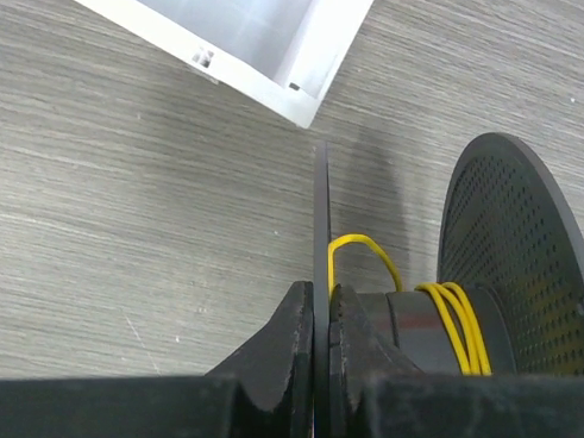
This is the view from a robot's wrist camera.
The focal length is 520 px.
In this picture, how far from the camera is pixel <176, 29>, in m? 0.207 m
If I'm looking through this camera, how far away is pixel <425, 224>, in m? 0.312 m
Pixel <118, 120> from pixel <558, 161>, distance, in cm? 26.3 cm
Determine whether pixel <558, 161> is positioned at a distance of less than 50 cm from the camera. yes
